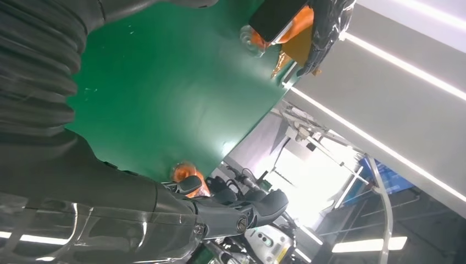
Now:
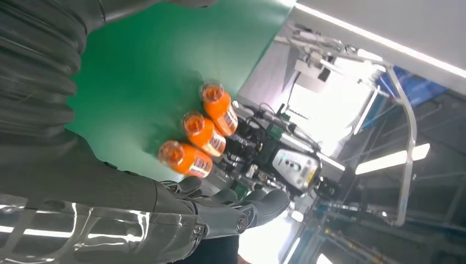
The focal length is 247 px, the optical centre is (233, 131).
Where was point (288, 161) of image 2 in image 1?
[261, 234]
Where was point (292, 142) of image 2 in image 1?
hidden
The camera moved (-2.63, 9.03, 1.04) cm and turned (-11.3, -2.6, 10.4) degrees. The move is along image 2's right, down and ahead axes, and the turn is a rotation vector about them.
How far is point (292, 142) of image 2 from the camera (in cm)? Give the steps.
Same point in image 1: hidden, so can't triangulate
Depth ~ 171.9 cm
